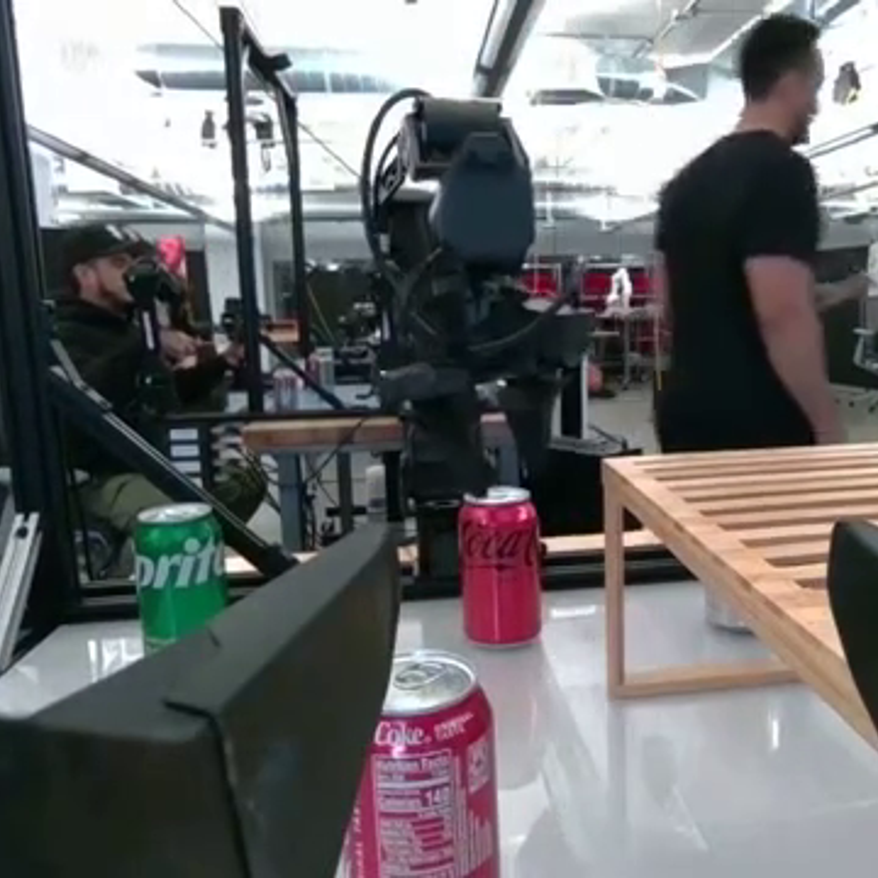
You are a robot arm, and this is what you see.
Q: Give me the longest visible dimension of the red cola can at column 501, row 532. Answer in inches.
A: 5
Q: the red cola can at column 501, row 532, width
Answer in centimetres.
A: 6
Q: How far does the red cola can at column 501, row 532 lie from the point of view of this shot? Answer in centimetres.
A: 64
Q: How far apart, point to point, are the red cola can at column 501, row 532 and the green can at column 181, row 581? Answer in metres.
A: 0.25
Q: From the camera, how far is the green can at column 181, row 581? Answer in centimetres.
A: 62
